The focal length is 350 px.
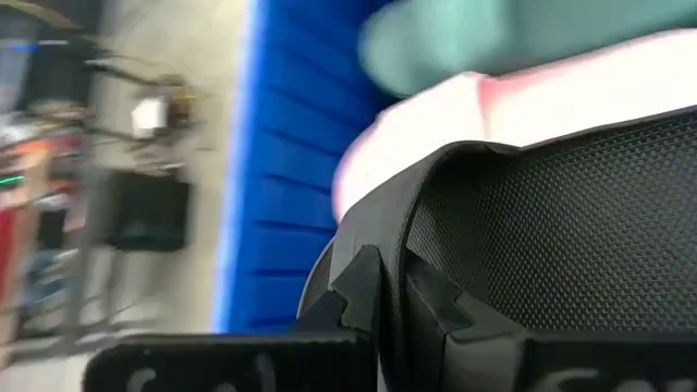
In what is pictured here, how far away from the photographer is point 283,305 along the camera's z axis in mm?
237

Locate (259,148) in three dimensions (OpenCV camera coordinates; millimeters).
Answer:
(-61, -33, 233)

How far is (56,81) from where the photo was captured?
2460mm

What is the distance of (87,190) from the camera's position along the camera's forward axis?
7.337 feet

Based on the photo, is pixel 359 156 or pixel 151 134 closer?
pixel 359 156

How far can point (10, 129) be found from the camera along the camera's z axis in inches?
90.27

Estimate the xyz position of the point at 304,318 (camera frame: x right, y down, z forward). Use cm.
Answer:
(-0.8, 2.1, 6.3)

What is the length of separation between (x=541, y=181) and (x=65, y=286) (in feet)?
9.359

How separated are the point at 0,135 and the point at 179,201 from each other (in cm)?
115.7

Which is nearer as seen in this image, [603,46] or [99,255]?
[603,46]

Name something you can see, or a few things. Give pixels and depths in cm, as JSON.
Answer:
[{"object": "black rubber slide", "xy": [566, 228], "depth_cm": 12.5}]

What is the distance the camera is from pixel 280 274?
0.778 ft

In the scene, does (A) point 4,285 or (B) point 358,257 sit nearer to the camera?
(B) point 358,257

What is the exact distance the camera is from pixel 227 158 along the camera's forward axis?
2286mm

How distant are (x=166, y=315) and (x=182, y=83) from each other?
1824 mm

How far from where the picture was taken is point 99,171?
2.234m

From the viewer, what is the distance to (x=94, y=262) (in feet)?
7.667

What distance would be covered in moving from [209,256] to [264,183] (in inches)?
87.62
